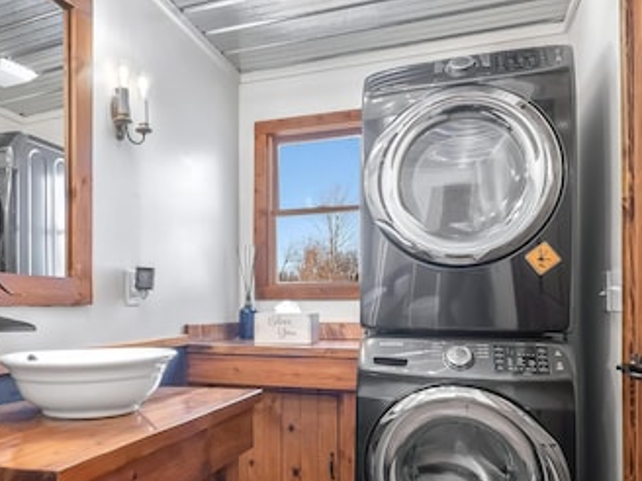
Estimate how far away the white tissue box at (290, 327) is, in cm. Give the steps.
Edge pixels: (254, 328), (318, 329)
Real size ~ 30.2 cm
Size in the image = sqrt((318 - 254)**2 + (329 - 328)**2) = 64 px
Focal length ~ 530 px
Depth = focal length * real size / size in the image = 530 * 30.2 / 64 = 250.1 cm
